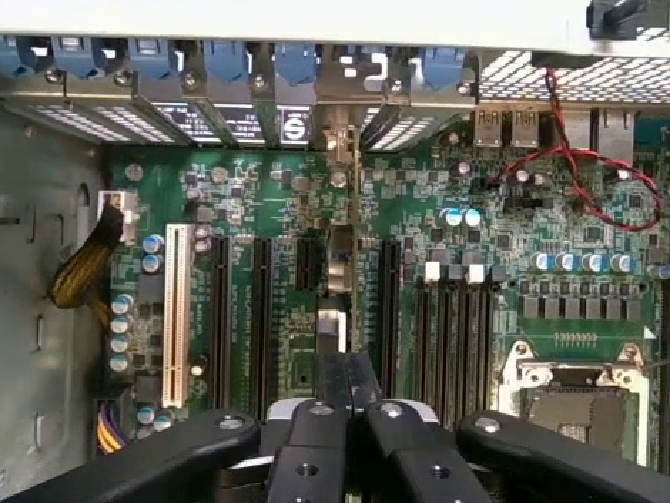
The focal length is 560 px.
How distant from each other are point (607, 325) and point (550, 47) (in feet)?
0.66

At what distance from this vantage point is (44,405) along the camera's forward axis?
22.1cm

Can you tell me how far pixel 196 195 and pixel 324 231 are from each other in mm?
65

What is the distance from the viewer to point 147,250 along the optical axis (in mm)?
263

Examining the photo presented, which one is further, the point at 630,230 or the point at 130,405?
the point at 630,230

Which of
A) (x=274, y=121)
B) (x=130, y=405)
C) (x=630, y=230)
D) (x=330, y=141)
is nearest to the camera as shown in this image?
(x=274, y=121)

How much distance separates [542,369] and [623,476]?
203 mm

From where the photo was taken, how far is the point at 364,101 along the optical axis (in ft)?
0.55

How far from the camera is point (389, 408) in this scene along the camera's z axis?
12.1 cm

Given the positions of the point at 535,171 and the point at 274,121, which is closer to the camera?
the point at 274,121

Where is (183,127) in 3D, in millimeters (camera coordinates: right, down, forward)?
(-60, -49, 218)

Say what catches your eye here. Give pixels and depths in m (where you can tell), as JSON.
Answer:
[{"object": "CPU socket", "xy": [572, 403], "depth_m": 0.287}, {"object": "gpu", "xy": [339, 251]}]

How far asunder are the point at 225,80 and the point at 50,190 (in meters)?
0.10

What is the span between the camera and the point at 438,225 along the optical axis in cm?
28.0

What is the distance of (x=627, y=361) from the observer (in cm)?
29.0

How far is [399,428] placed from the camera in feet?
0.36

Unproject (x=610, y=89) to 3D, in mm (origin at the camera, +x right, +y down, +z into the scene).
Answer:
(108, -64, 223)

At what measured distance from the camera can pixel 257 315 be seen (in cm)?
27.3
